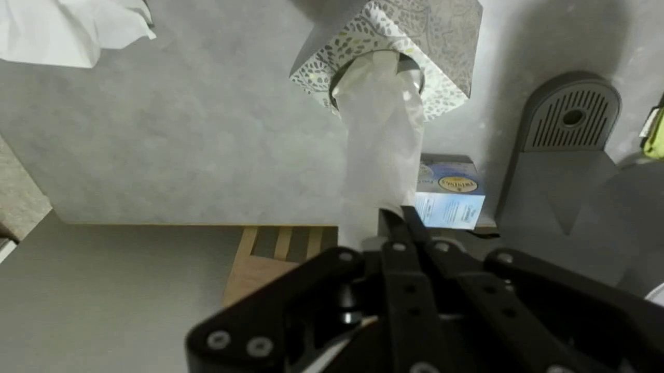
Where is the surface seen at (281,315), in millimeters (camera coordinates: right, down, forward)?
(-13, 31, 93)

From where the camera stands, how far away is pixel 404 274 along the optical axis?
10.4 centimetres

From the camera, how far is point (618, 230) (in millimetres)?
359

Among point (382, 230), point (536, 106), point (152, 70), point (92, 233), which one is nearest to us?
point (382, 230)

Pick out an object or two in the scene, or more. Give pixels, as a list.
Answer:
- white tissue (382,150)
- patterned tissue box (441,46)

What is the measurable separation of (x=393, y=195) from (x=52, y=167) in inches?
29.77

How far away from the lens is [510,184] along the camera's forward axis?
574 millimetres

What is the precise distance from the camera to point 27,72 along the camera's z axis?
1.888 feet

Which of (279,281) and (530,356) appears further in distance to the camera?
(279,281)

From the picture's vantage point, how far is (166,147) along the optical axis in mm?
637

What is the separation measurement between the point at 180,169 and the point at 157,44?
220 millimetres

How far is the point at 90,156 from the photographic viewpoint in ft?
2.199

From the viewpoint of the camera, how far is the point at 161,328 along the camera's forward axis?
2.360 ft

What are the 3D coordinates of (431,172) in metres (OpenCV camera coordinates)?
(0.145, -0.023, 0.557)

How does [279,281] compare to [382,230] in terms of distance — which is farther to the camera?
[382,230]

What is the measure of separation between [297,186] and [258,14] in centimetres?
28.5

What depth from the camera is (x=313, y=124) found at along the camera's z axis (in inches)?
22.62

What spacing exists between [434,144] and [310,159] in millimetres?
195
